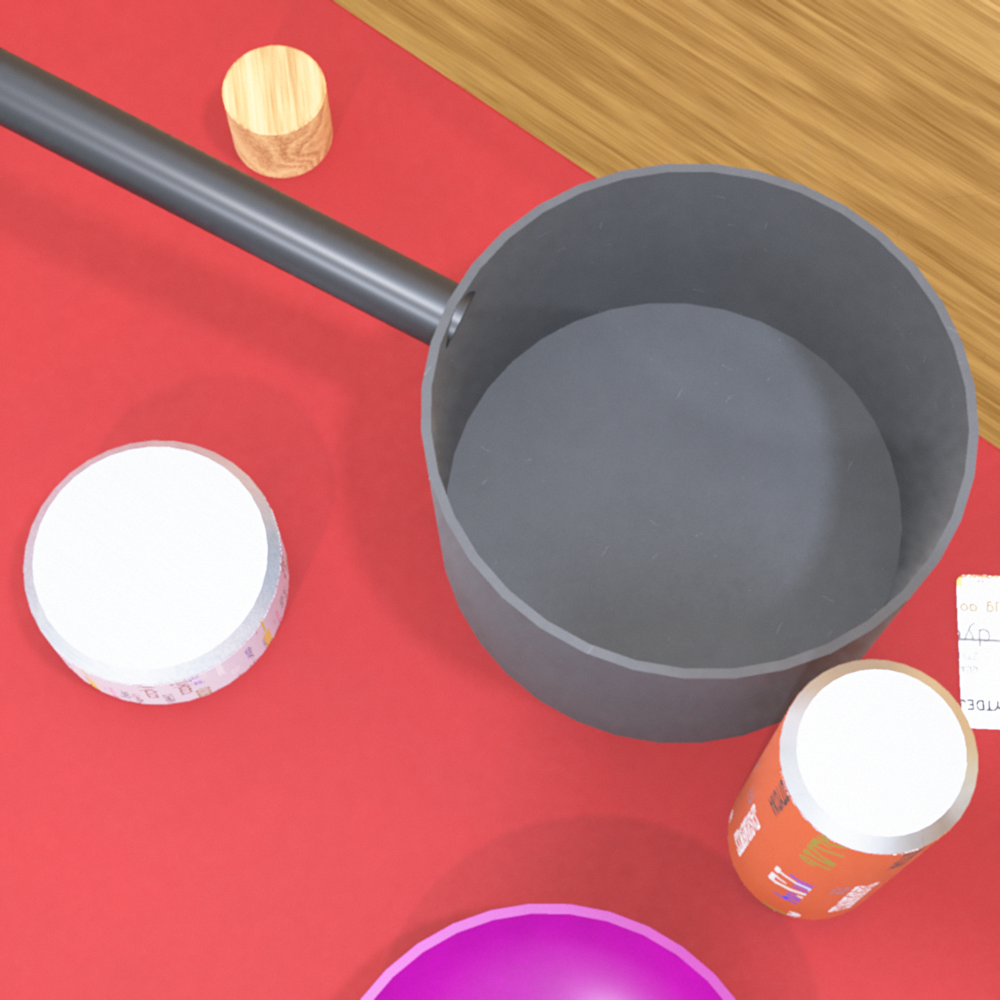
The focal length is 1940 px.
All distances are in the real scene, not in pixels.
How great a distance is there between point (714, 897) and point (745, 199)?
22.8 centimetres

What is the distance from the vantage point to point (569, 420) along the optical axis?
688 millimetres

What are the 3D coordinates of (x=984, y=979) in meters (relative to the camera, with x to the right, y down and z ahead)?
(0.156, 0.155, 0.626)

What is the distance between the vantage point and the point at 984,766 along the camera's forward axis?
65.0cm

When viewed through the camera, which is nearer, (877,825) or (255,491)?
(877,825)

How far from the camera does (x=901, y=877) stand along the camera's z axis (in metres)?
0.64

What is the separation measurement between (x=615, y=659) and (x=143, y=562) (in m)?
0.17

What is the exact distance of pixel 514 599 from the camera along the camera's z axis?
0.57m

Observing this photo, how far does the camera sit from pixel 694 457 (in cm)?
68.3

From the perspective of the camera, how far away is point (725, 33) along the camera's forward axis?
0.93m

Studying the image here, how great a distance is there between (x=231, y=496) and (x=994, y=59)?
38.9cm

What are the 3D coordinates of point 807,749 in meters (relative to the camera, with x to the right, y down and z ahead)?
(0.082, 0.066, 0.516)

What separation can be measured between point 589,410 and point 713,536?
2.50 inches

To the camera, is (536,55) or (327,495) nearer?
(327,495)

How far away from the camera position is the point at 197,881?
637mm

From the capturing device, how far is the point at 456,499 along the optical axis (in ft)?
2.23

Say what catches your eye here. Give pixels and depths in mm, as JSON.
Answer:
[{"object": "can", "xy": [851, 788], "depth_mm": 512}]

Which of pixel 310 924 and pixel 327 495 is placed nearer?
pixel 310 924
